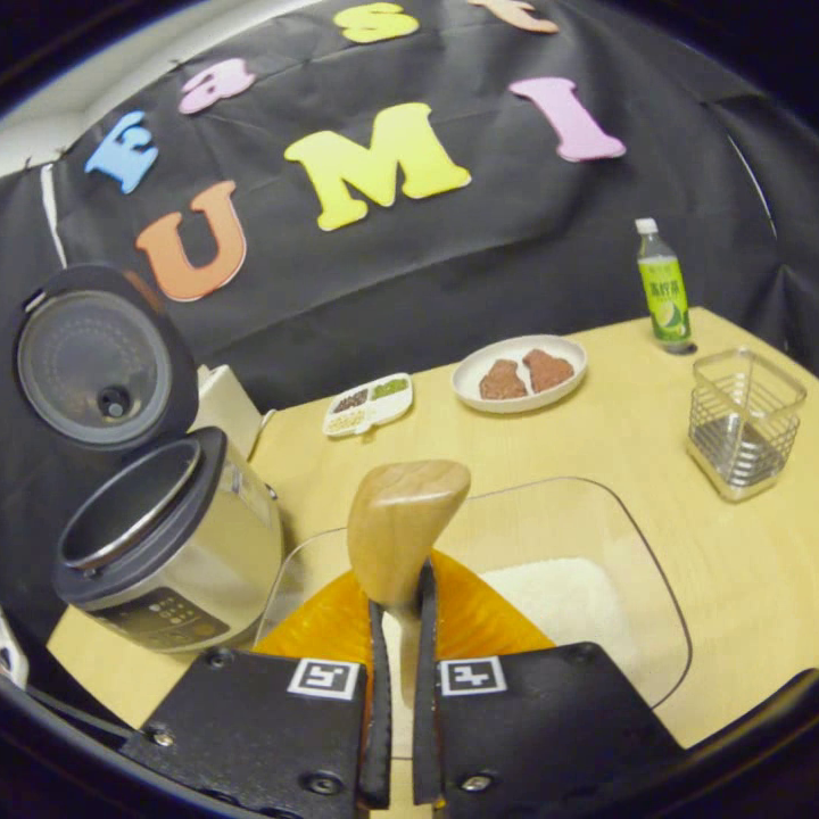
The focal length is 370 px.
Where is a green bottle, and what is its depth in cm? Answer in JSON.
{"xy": [660, 271], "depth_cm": 36.6}
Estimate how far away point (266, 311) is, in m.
0.773
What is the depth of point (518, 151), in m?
0.539
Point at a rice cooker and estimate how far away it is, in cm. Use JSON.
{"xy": [170, 549], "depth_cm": 17.7}
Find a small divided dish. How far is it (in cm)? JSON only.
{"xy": [377, 402], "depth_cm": 62.8}
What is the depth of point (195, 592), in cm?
18.5
